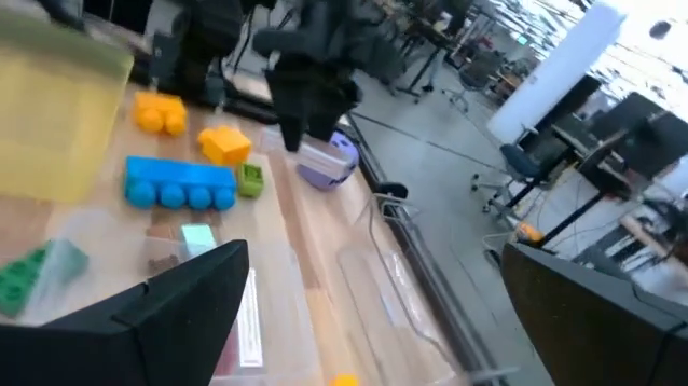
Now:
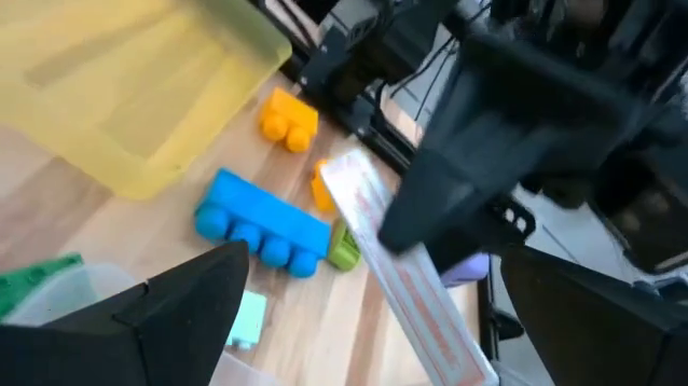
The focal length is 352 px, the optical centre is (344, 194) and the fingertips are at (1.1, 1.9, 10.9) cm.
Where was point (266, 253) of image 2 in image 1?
[193, 201]
